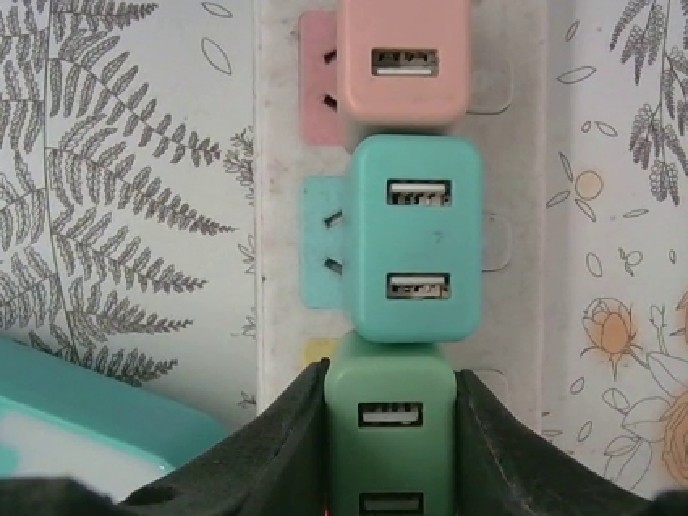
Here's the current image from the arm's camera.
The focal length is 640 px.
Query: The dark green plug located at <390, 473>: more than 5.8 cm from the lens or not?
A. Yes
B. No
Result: A
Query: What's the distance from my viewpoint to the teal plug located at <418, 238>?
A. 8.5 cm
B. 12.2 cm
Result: B
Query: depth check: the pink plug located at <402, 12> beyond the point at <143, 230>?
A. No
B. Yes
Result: A
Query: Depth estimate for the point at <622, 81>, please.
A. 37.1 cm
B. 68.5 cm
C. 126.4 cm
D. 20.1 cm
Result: D
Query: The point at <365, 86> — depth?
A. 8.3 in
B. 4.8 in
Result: B
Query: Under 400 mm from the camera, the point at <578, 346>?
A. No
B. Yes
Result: B
